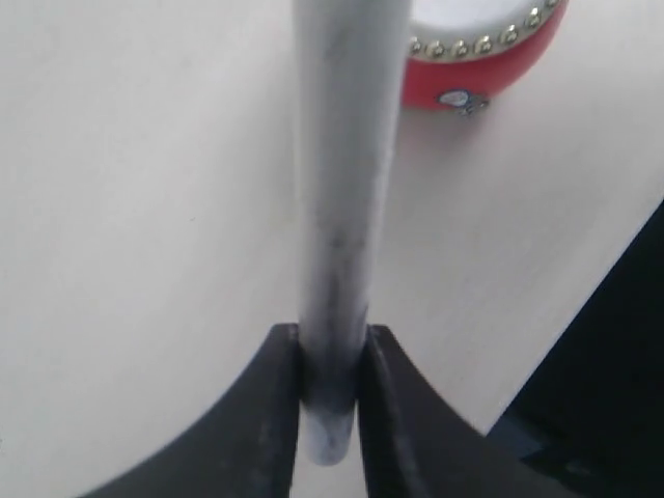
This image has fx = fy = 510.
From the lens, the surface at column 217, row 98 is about 38.0 cm away.
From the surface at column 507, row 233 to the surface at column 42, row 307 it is 34.2 cm.
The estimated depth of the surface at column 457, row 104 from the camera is 30.1 cm.
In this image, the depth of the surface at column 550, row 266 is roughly 34.3 cm.
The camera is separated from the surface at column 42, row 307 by 38.5 cm.
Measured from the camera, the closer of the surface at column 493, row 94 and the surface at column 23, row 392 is the surface at column 493, row 94.
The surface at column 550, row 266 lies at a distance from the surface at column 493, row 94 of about 12.2 cm.
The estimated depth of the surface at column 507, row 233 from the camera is 34.8 cm.
